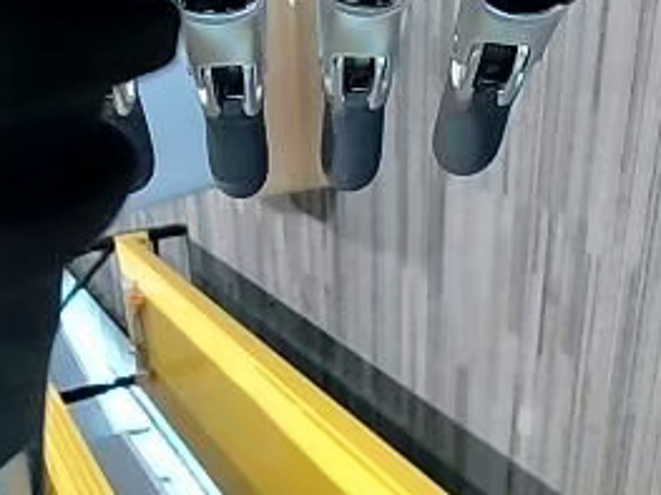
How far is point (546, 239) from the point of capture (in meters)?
0.841

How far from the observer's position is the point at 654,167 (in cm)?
71.6

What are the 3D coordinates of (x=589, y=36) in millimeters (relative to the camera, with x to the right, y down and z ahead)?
(237, -193, 749)

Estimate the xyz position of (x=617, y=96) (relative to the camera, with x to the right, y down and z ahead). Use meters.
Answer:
(0.259, -0.135, 0.736)

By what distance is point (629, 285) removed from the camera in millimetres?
760

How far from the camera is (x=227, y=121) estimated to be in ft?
0.591

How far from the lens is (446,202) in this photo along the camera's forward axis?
976 millimetres

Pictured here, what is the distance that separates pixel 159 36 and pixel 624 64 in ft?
2.396

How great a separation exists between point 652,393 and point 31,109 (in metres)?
0.791

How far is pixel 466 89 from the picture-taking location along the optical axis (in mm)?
159

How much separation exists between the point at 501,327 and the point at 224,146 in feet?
2.564

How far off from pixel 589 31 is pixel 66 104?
29.98 inches

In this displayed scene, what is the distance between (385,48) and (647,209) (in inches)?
24.67

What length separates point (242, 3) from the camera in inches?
5.79

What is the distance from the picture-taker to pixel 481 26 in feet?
0.466

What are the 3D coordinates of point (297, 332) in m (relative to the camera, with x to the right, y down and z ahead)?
(-0.059, 0.155, 1.415)

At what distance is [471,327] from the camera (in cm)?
97.7
